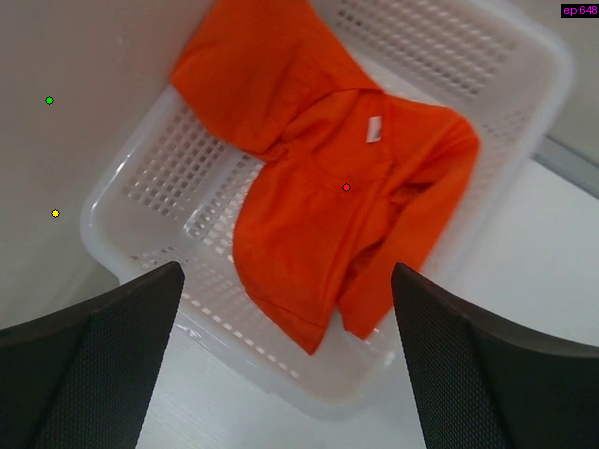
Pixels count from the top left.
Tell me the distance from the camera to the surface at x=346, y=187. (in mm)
338 mm
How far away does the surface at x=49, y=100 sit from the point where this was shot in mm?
213 mm
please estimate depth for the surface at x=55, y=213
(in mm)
271 mm
